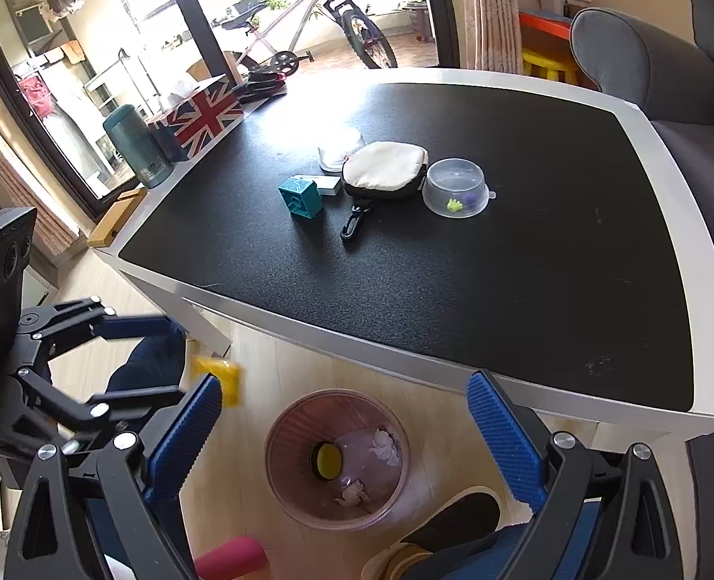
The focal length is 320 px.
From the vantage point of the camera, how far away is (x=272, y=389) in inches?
26.82

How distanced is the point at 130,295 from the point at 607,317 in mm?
1340

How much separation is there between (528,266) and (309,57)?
1.808m

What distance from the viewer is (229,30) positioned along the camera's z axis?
1117mm

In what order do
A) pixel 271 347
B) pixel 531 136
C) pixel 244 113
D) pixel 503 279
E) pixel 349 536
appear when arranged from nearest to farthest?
1. pixel 503 279
2. pixel 531 136
3. pixel 349 536
4. pixel 244 113
5. pixel 271 347

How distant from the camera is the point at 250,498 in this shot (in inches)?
21.28

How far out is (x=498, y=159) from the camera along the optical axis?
284 mm

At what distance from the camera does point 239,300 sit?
25.1 centimetres

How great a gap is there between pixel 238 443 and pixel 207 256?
1.692 feet

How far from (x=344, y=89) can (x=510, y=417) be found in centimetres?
56.3

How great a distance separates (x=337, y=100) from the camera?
44.9 cm

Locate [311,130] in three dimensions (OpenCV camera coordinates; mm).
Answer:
(-62, -225, 402)

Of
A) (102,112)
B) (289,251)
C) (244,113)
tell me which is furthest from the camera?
(102,112)

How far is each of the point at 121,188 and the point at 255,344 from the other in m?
1.428

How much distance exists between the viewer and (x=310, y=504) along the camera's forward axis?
16.44 inches

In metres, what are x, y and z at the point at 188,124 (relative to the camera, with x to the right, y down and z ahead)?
(-0.287, -0.288, 0.434)

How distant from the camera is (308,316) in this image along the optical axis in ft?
0.745

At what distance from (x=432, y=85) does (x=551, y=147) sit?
0.242m

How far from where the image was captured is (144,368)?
0.459 m

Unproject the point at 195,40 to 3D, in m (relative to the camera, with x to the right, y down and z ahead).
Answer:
(-0.677, -1.076, 0.903)

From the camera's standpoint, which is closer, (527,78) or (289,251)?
(289,251)

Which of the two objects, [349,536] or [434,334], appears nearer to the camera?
[434,334]
